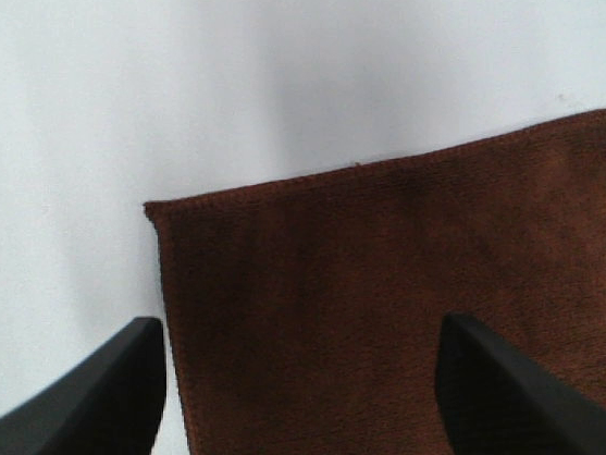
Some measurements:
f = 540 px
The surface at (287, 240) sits 7.1 inches from the camera.
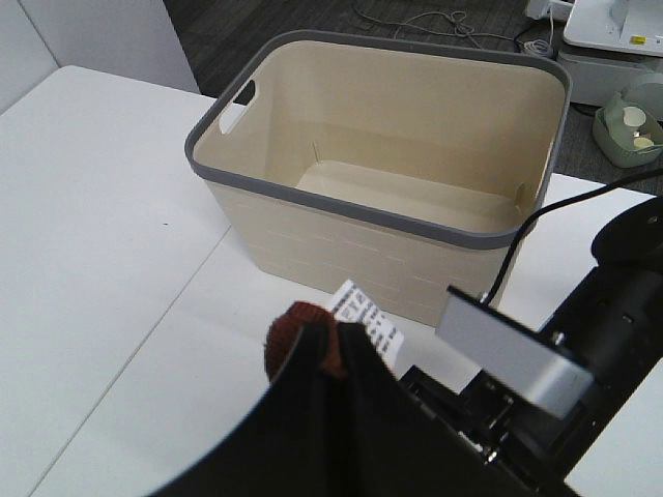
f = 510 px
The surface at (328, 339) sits 4.2 inches from the camera.
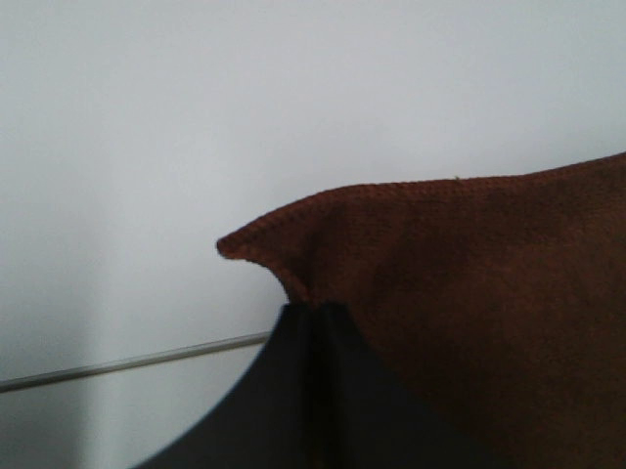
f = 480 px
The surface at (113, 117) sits 10.6 inches from the camera.
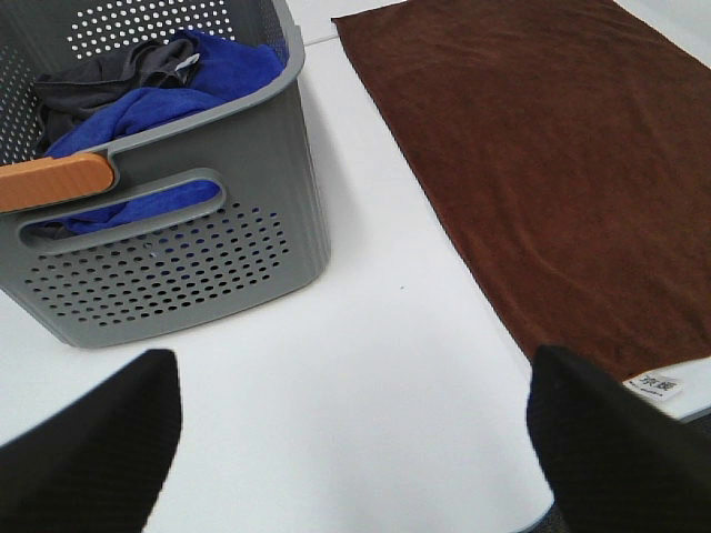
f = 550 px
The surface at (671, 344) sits 14.9 inches from the camera.
